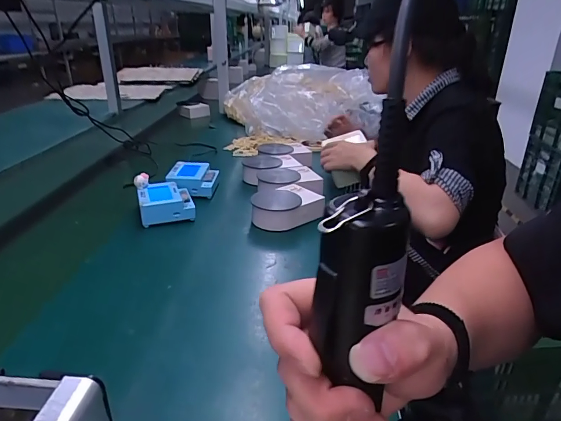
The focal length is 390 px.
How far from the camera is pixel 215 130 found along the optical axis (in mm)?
1387

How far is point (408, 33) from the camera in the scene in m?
0.774

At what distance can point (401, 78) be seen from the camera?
2.832ft

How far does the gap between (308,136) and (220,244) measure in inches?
24.14

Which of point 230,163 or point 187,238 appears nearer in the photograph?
point 187,238

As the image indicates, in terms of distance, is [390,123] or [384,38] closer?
[390,123]

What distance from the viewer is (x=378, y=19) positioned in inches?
30.88

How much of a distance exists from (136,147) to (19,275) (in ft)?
1.737

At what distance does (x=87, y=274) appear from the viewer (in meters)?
0.623

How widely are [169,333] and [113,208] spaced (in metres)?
0.403

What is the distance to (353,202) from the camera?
16.9 cm

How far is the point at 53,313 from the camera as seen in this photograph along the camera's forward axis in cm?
54.9

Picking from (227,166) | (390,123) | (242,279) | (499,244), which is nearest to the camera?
(390,123)

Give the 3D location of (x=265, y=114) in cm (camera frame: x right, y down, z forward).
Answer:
(-4.7, -30.1, 122.8)

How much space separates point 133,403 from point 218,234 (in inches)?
13.95

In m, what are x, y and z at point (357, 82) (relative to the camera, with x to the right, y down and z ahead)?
(0.281, -0.470, 1.434)

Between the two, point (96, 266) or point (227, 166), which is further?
point (227, 166)

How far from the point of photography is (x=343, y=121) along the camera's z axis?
980mm

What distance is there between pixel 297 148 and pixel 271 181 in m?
0.242

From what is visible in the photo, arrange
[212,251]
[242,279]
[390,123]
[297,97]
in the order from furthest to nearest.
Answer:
[297,97]
[212,251]
[242,279]
[390,123]

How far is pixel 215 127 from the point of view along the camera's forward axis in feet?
4.663

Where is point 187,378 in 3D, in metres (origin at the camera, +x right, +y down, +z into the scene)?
(-0.102, 0.184, 0.434)

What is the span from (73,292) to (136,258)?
100mm
